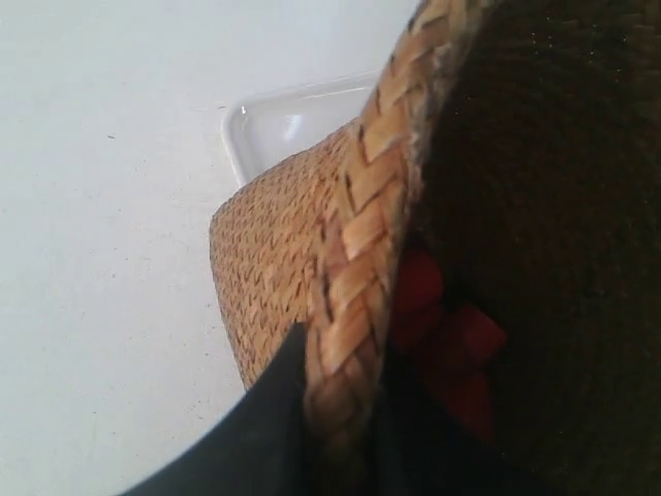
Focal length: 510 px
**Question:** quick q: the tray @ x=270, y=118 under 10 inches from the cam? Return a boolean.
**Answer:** false

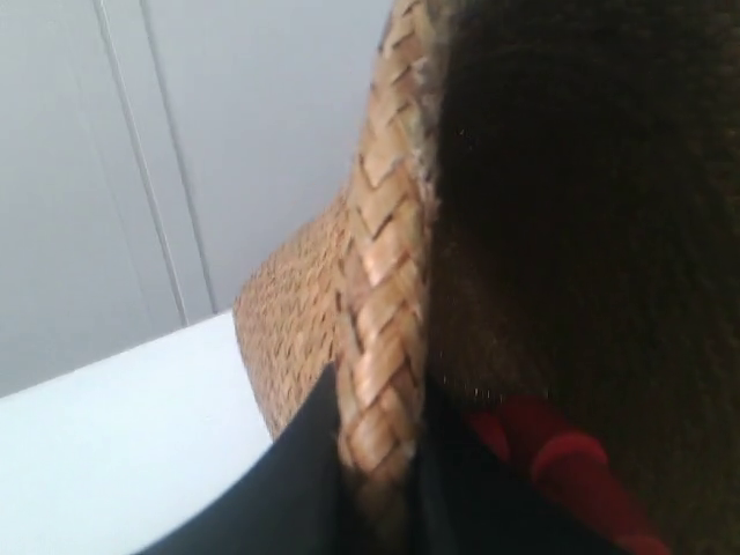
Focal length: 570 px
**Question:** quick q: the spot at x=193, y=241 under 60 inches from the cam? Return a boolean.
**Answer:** true

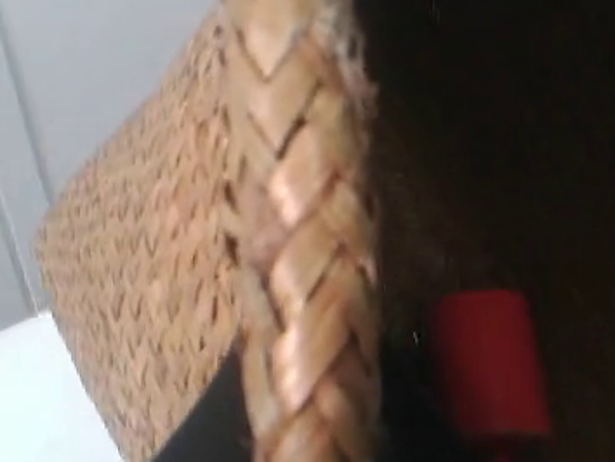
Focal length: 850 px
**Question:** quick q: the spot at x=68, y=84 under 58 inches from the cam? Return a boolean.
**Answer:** true

